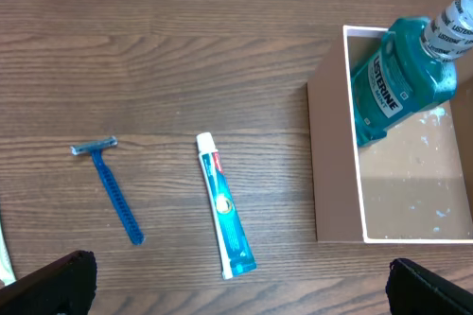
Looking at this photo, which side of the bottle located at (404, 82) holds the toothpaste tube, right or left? left
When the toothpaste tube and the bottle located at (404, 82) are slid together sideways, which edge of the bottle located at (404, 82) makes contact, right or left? left
